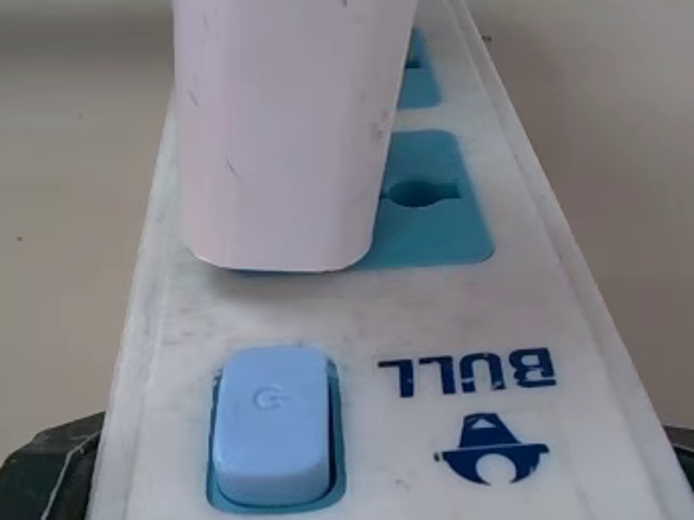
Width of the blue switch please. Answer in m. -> 0.011
